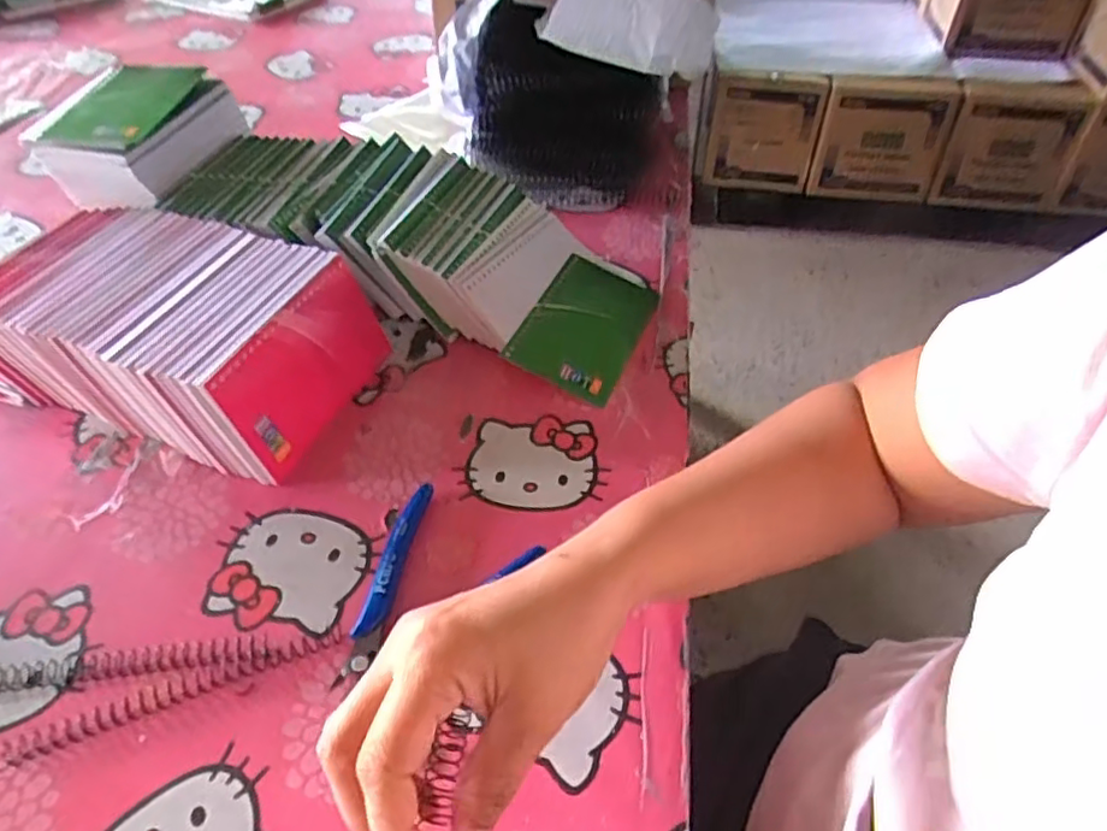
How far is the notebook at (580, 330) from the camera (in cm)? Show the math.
Edge pixels: (610, 271), (551, 382)
True size ≈ 9.2 cm
Size in pixels = √((610 - 551)² + (382 - 271)²) = 126 px
Focal length ≈ 720 px
Distance from the camera = focal length × true size / size in pixels = 720 × 9.2 / 126 = 52.6 cm
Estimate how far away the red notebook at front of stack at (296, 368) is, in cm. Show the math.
Edge pixels: (370, 303), (241, 437)
True size ≈ 11.5 cm
Size in pixels = √((370 - 241)² + (437 - 303)²) = 186 px
Distance from the camera = focal length × true size / size in pixels = 720 × 11.5 / 186 = 44.5 cm
